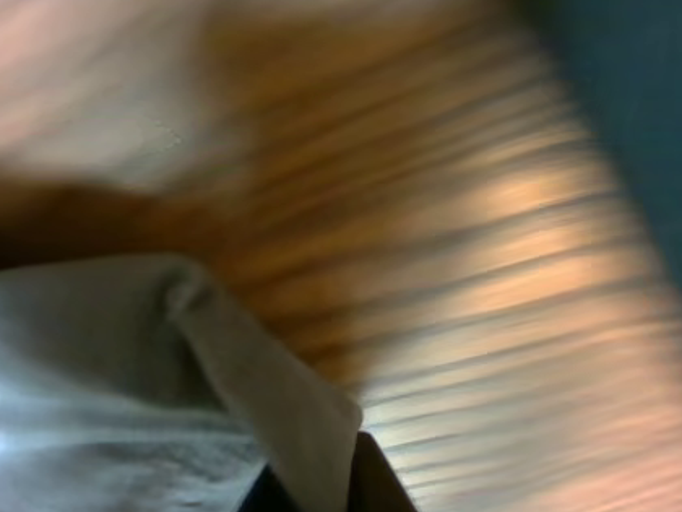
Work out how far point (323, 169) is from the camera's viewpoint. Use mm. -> approx. 89 mm
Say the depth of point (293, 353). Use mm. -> approx. 102 mm
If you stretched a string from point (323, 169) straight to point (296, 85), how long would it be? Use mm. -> approx. 14 mm
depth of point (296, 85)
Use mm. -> approx. 84 mm
